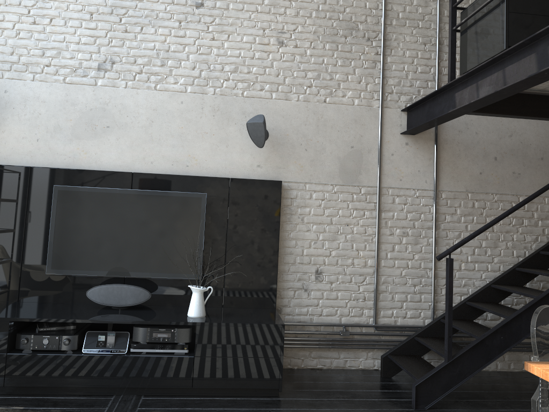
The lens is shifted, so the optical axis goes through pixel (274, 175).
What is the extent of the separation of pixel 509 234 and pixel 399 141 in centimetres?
145

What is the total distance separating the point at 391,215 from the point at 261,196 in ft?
4.24

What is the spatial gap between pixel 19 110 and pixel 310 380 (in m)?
3.53

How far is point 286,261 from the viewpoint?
4.45 metres

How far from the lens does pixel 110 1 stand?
4.46m

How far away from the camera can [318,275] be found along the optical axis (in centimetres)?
448

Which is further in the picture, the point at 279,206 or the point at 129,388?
the point at 279,206

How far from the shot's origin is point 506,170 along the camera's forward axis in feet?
15.7

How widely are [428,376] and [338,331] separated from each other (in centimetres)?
104

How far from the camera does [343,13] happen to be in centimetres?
473

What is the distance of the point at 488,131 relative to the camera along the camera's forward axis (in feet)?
15.7

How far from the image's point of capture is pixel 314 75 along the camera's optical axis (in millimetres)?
4629

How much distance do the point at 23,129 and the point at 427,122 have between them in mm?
3582

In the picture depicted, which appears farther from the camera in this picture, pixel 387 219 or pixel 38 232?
pixel 387 219

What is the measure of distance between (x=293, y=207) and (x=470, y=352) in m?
1.90

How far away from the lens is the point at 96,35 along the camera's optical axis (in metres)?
4.42

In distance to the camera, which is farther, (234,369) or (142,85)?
(142,85)

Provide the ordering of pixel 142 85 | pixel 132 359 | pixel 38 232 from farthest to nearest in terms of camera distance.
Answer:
pixel 142 85 → pixel 38 232 → pixel 132 359

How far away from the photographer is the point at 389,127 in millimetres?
4674

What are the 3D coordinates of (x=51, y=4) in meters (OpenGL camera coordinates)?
(-2.07, 1.58, -4.40)

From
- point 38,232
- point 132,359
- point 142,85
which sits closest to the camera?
point 132,359

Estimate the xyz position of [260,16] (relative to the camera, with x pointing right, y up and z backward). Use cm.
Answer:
(-14, 154, -462)

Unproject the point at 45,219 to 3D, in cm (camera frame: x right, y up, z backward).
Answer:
(-200, -39, -415)
